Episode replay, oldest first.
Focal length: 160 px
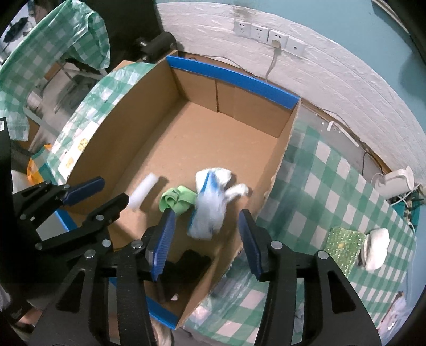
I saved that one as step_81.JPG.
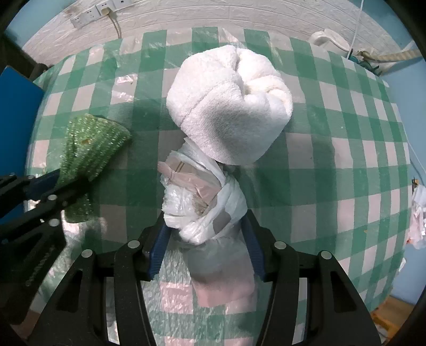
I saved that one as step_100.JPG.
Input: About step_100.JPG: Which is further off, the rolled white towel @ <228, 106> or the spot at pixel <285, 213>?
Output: The spot at pixel <285, 213>
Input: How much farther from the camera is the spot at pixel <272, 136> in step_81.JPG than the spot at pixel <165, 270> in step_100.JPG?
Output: 14.8 cm
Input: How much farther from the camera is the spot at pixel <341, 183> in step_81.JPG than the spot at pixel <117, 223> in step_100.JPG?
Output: 9.7 cm
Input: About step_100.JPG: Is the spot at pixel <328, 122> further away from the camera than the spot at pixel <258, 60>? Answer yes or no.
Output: Yes
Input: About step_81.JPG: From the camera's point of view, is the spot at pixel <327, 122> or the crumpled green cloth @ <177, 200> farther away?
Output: The spot at pixel <327, 122>
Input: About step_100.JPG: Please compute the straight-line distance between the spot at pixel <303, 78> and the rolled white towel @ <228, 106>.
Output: About 14.0 cm
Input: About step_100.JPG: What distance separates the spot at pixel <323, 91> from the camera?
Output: About 13.6 cm
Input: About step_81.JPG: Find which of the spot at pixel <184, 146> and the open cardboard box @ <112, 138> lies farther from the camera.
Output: The spot at pixel <184, 146>
